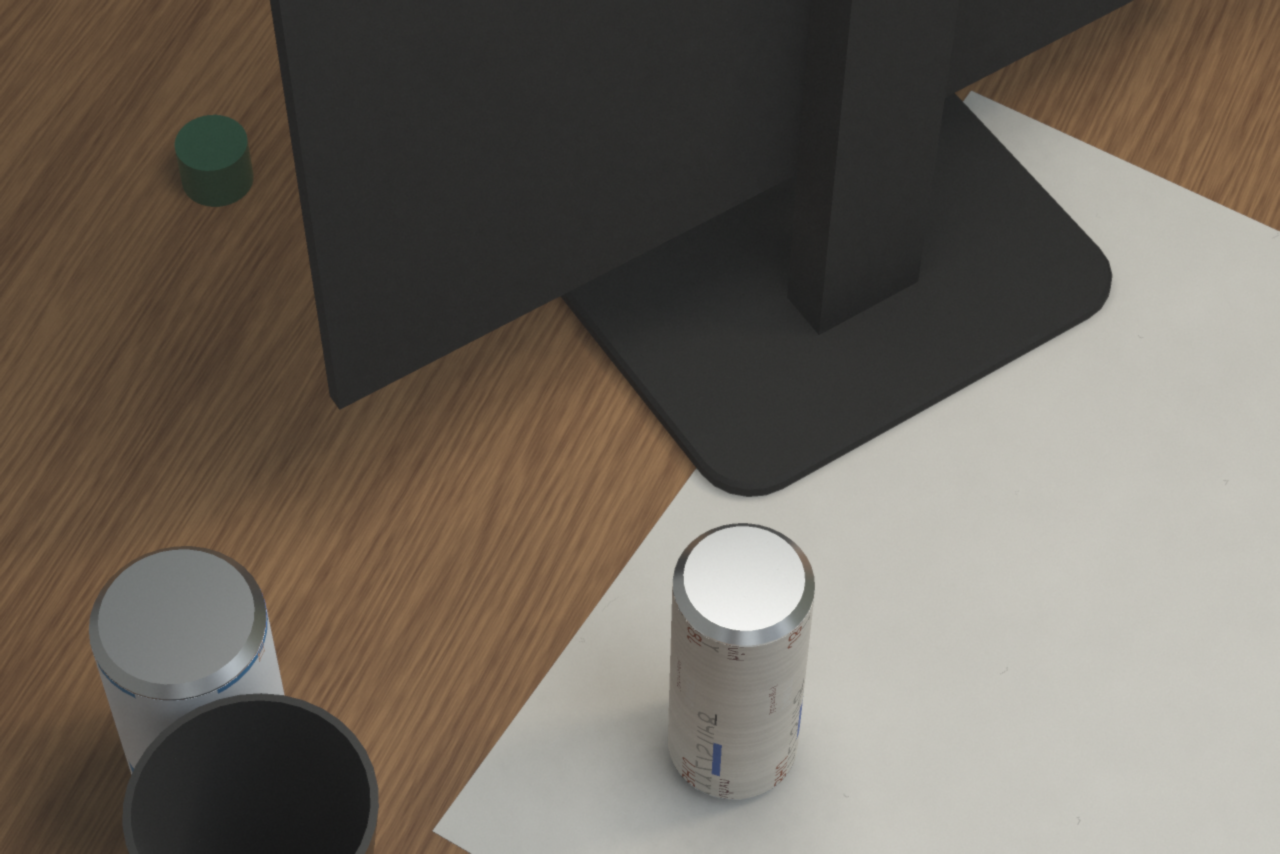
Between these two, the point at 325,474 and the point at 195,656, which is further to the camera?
the point at 325,474

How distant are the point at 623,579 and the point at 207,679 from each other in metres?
0.226

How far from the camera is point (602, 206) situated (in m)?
1.131

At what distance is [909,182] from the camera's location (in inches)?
47.38

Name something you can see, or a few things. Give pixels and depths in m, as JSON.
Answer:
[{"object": "cylinder", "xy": [214, 160], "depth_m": 1.291}]

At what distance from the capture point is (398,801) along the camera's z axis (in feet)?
3.736

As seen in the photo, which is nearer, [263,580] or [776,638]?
[776,638]

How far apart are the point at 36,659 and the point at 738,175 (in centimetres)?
35.6

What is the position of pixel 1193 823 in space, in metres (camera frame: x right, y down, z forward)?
(0.223, 0.160, 1.134)

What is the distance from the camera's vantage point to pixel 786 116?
1.161 m

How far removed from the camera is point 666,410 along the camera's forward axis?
123.4 centimetres

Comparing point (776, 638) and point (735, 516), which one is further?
point (735, 516)

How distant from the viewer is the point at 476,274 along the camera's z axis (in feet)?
3.658

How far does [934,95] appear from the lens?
1163 mm

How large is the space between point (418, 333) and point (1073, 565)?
301mm

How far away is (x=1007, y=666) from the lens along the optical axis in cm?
117.4

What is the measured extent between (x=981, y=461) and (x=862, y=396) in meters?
0.059

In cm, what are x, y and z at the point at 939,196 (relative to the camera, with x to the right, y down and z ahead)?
(13.9, -10.7, 130.2)
